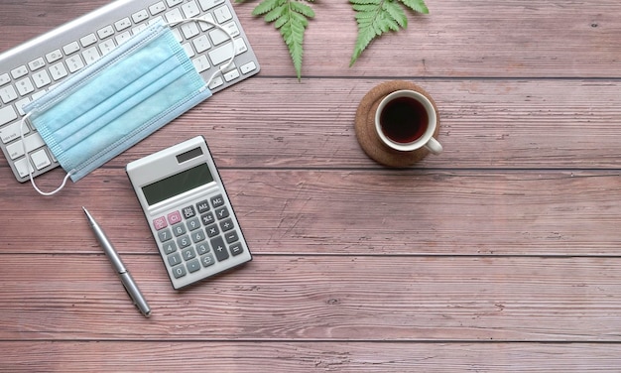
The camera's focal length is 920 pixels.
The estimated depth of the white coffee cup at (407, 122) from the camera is 97.1 centimetres.
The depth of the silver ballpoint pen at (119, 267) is 98.8 centimetres.
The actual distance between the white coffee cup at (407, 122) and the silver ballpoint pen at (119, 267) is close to 34.5 centimetres.
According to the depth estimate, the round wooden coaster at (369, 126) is 98.5 centimetres from the camera.
